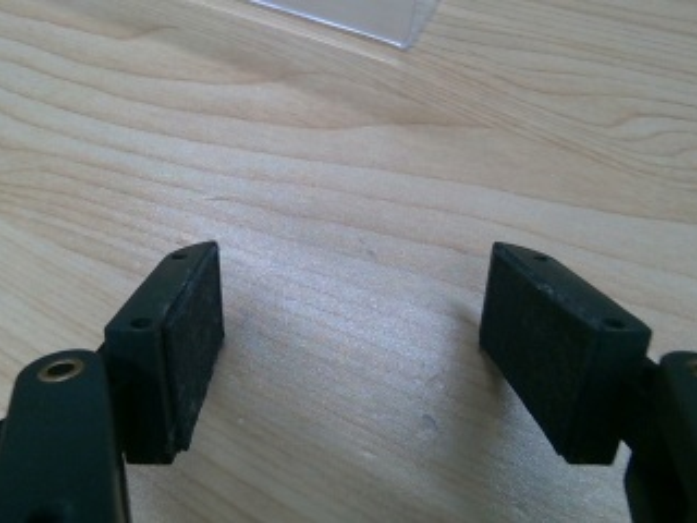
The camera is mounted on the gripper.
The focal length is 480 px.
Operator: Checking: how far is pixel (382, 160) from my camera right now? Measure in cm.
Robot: 13.3
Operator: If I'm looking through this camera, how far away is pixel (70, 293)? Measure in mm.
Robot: 109
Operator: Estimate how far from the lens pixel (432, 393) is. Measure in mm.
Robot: 103
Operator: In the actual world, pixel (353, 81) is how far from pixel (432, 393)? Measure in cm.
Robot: 9.7
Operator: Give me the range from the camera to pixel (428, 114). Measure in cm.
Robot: 14.3
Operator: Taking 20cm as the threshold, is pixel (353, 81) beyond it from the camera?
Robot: no
